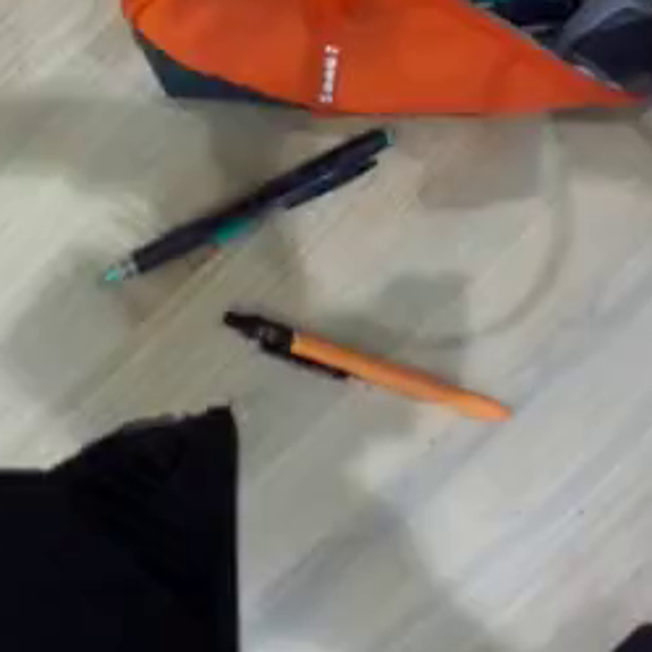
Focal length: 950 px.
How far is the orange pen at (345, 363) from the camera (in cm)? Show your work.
Actual size ≈ 14.2 cm
Edge pixels: (226, 323), (506, 418)
Apparent size = √((506 − 226)² + (418 − 323)²) = 296 px
Depth = focal length × actual size ÷ apparent size = 950 × 14.2 ÷ 296 = 45.6 cm
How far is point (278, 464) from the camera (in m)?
0.454
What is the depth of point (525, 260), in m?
0.455
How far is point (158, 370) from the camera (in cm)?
44.1
